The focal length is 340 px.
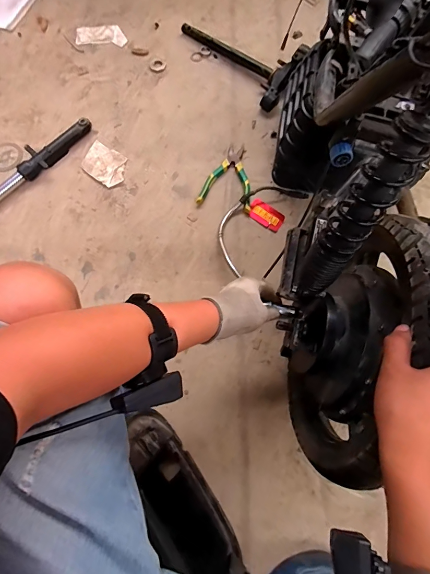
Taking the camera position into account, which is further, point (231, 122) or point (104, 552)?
point (231, 122)

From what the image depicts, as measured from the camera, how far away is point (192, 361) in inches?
28.56

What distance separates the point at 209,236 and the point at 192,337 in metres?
0.48

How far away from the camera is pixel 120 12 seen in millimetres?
1077

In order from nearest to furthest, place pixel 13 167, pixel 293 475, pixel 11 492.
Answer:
pixel 11 492
pixel 293 475
pixel 13 167

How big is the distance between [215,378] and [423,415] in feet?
1.54

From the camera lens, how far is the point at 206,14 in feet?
3.50

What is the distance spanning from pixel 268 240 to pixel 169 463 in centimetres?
52.3

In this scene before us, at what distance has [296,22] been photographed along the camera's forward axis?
3.411 feet

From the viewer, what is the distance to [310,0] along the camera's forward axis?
105.3 centimetres

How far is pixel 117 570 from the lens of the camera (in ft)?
1.05

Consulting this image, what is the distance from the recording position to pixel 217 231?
0.81 metres

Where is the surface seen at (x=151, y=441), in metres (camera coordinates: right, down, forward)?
(-0.111, 0.269, 0.587)

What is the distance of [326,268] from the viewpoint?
16.37 inches

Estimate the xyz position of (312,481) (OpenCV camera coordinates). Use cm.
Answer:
(19.1, 38.0, 65.8)

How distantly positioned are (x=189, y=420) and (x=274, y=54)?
1046 mm

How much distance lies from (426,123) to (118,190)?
2.373 feet

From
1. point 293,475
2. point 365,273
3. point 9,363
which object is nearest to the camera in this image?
point 9,363

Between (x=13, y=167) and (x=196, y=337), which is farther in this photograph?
(x=13, y=167)

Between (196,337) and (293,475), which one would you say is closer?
(196,337)

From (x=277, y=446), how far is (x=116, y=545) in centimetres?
42.6

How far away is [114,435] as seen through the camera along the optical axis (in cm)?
37.5

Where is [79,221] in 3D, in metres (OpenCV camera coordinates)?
(-0.338, -0.162, 0.836)
